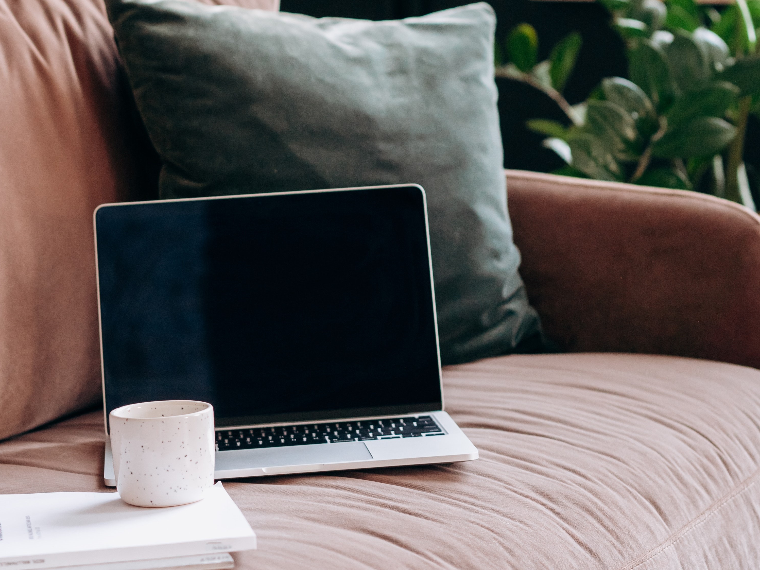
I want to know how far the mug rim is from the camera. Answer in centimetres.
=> about 80.6 cm
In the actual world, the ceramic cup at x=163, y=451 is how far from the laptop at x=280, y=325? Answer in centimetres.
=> about 29.5 cm
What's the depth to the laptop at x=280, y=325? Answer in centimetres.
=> about 102.8 cm
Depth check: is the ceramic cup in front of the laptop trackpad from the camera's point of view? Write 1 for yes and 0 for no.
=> 1
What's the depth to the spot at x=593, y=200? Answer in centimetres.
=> about 130.8 cm
